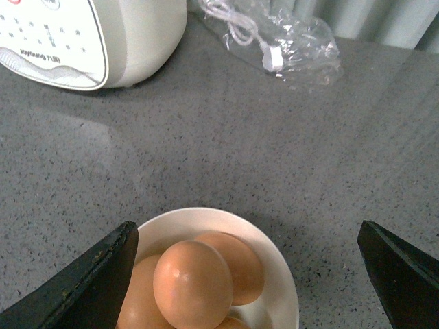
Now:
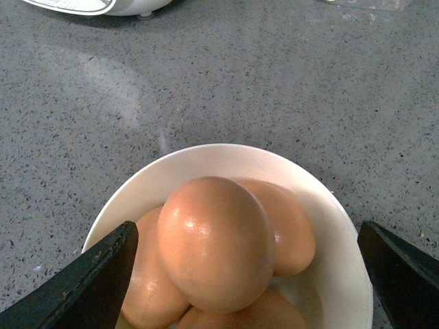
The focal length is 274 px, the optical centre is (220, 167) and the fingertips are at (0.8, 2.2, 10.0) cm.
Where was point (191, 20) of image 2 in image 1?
[166, 91]
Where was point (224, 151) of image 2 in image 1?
[197, 213]
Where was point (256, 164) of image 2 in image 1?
[221, 222]
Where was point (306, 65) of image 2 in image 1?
[259, 131]
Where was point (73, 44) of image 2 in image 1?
[65, 112]
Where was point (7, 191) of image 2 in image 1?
[12, 246]
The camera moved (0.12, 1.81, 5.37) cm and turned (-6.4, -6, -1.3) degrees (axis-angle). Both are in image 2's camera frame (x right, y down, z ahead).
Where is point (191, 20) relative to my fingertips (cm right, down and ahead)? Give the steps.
Match in image 1: (166, 91)
Lens distortion: small
Corrected for the turn = (166, 91) rotated by (6.4, 6, 1.3) degrees = (196, 57)
Disparity in y = 57 - 20 = 37 px
Pixels from centre = 57 - 167 = -110 px
Depth = (focal length * move down - pixels from centre * move ahead) / disparity = (274 * 1.81 - (-110) * 5.37) / 37 = (495.94 - (-590.7)) / 37 = 1086.64 / 37 = 29.4 cm
Right of the camera ~ -3.1 cm
Down from the camera ~ -15.9 cm
From the fingertips = (right, down, depth) - fingertips = (-3.1, -15.9, 29.4) - (0.8, 2.2, 10.0) = (-3.9, -18.1, 19.4) cm
Would the fingertips close on that exact spot? no
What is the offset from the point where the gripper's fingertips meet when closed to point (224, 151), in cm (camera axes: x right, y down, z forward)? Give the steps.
Match in image 1: (197, 213)
Lens distortion: small
Corrected for the turn = (197, 213) rotated by (6.4, 6, 1.3) degrees = (225, 182)
Disparity in y = 182 - 151 = 31 px
Pixels from centre = 182 - 167 = 15 px
Depth = (focal length * move down - pixels from centre * move ahead) / disparity = (274 * 1.81 - 15 * 5.37) / 31 = (495.94 - 80.55) / 31 = 415.39 / 31 = 13.4 cm
Right of the camera = (x - centre x) * depth / focal length = (224 - 220) * 13.4 / 274 = 0.2 cm
Down from the camera = (y - centre y) * depth / focal length = (151 - 167) * 13.4 / 274 = -0.8 cm
From the fingertips = (right, down, depth) - fingertips = (0.2, -0.8, 13.4) - (0.8, 2.2, 10.0) = (-0.6, -3.0, 3.4) cm
Would the fingertips close on that exact spot? no
